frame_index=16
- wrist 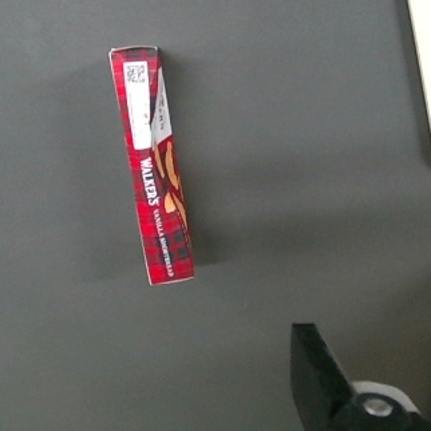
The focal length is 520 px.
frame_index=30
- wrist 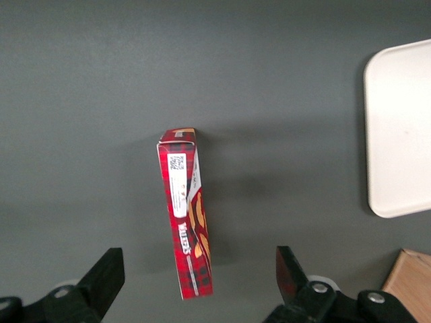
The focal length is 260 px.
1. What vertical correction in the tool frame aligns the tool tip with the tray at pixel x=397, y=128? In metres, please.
0.069 metres up
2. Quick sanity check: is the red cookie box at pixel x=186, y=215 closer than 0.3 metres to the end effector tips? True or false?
true
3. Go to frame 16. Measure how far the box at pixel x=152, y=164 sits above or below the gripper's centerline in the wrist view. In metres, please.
0.005 metres up
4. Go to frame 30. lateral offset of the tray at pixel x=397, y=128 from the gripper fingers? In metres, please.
0.288 metres to the right
